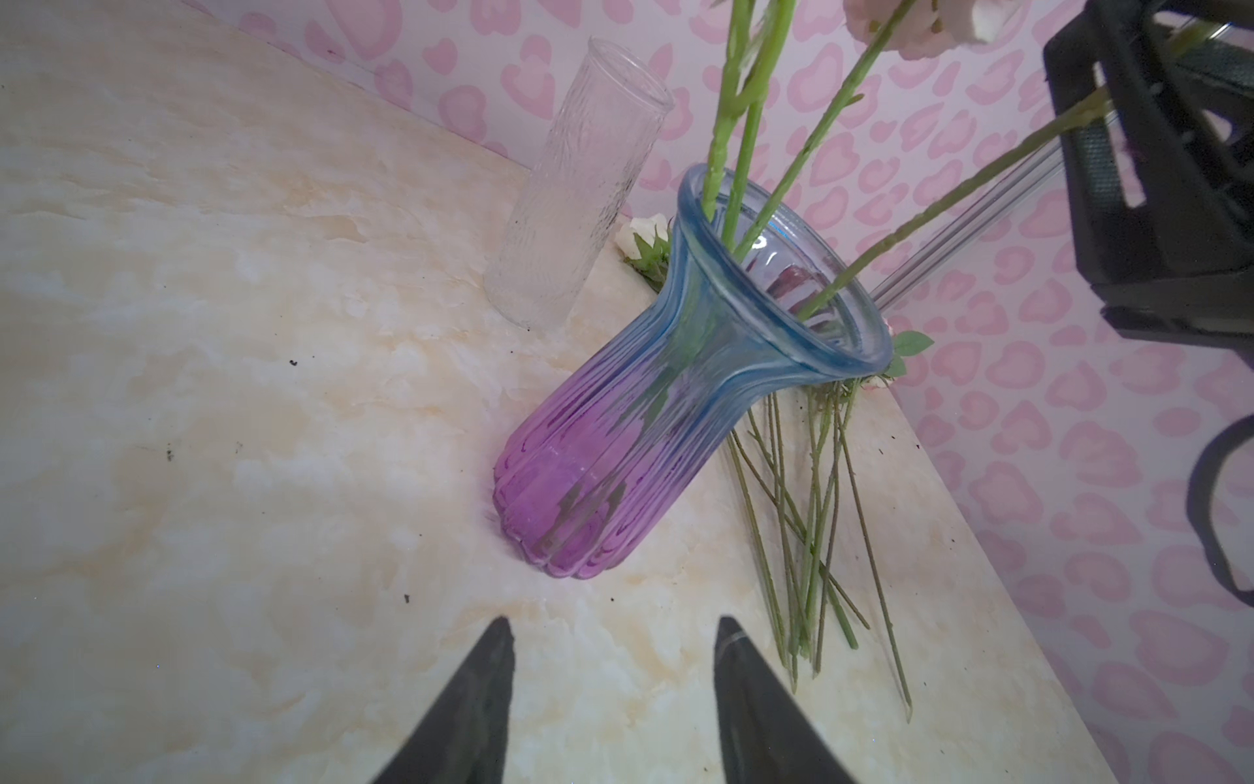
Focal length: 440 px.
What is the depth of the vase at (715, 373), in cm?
23.2
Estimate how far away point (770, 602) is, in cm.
36.4
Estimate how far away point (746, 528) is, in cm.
40.0
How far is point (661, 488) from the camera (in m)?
0.22
